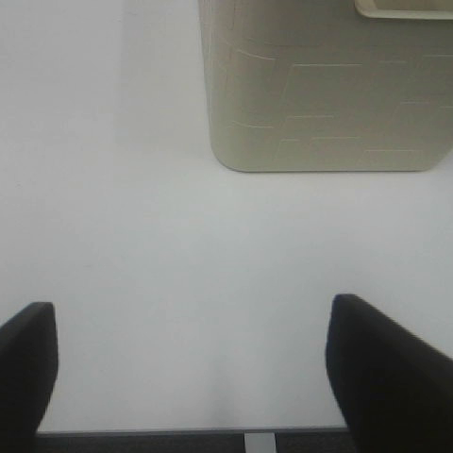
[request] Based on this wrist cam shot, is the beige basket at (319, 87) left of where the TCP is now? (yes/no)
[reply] no
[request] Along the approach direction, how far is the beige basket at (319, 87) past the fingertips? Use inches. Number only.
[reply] 9.1
